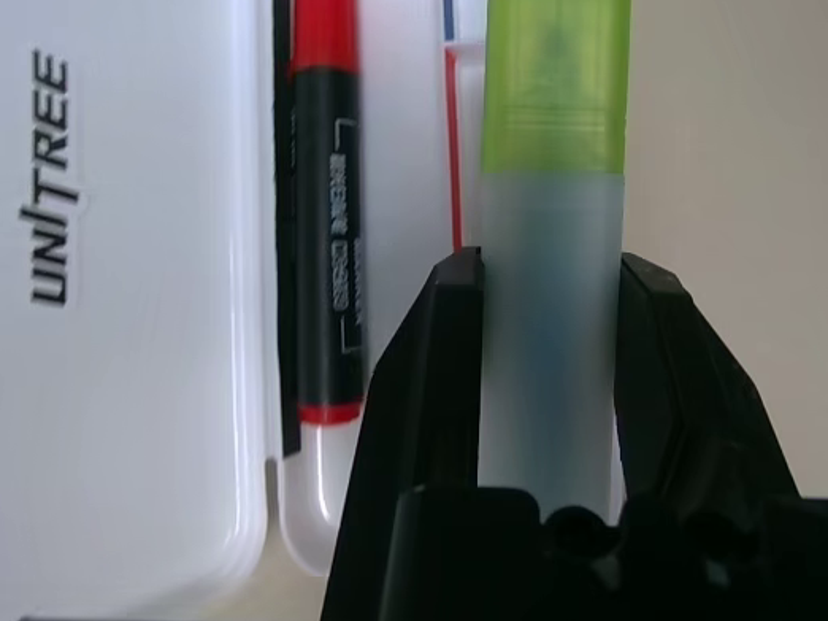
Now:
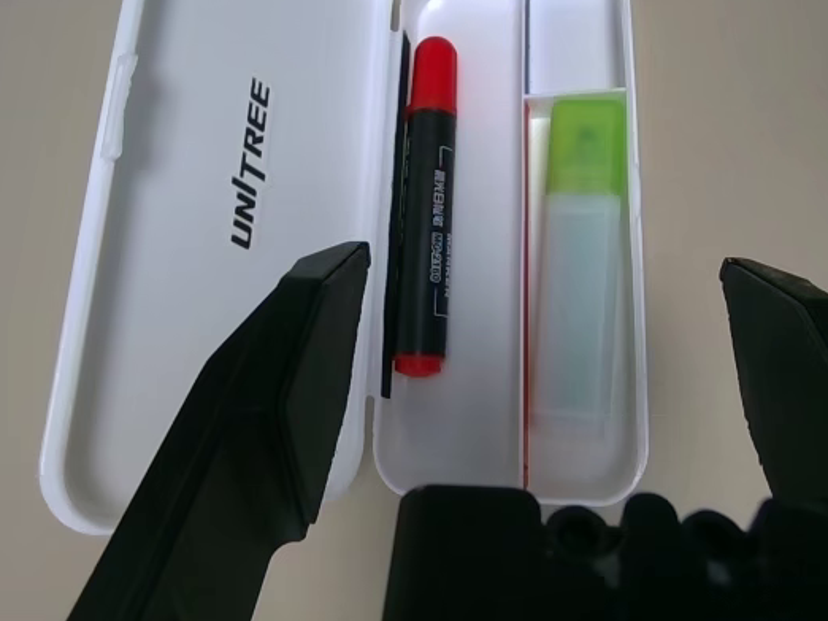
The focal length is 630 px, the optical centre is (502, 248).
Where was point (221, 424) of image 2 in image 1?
on the gripper
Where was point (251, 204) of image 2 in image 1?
[59, 240]
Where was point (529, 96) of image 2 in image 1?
[452, 42]
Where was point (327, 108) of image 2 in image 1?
[169, 79]
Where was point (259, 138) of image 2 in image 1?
[60, 142]
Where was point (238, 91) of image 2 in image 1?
[10, 76]
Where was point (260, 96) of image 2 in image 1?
[52, 77]
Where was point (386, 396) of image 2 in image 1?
[293, 452]
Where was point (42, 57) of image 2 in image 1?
out of view
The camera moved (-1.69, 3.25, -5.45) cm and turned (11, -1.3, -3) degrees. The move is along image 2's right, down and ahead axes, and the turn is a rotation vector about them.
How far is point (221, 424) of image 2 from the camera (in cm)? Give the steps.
Match in image 1: it moves with the camera, so can't triangulate
Estimated depth ≈ 7.5 cm
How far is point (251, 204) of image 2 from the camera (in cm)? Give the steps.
Match in image 1: (59, 240)
Lens distortion: small
With the camera's turn undone = (59, 240) rotated by (-11, 1.3, 3) degrees = (73, 338)
Shift in x = 73 - 251 = -178 px
Pixels from centre = 73 - 502 = -429 px
Depth = (focal length · move right - pixels from centre · move ahead) / shift = (630 · (-1.69) - (-429) · (-5.45)) / (-178) = (-1064.7 - 2338.05) / (-178) = -3402.75 / (-178) = 19.1 cm
